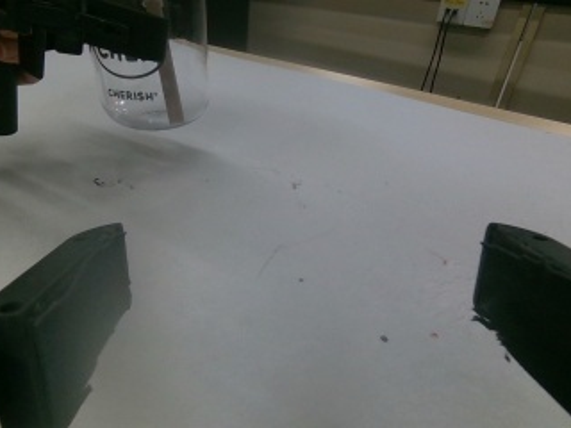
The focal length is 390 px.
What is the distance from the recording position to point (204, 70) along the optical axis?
0.805 feet

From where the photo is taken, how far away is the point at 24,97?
1.235ft

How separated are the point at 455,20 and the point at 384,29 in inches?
9.31

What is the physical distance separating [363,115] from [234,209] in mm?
190

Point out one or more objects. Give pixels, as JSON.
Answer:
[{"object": "clear glass jar", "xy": [154, 79]}]

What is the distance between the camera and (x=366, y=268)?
0.653 ft

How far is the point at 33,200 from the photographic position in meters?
0.233

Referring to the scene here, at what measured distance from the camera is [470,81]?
4.514 ft

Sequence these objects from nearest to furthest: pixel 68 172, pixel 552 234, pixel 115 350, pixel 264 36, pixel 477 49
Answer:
pixel 115 350, pixel 552 234, pixel 68 172, pixel 477 49, pixel 264 36

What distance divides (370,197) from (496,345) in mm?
115

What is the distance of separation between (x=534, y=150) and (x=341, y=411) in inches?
11.11

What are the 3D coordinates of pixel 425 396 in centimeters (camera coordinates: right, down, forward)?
(5.1, 6.7, 14.5)

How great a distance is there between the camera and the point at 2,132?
0.809 feet

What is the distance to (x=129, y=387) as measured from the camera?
140 millimetres

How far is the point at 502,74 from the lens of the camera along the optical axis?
132.3 cm

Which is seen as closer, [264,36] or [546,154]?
[546,154]

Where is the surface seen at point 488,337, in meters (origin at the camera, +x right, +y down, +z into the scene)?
(0.086, 0.053, 0.168)

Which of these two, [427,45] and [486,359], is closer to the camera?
[486,359]
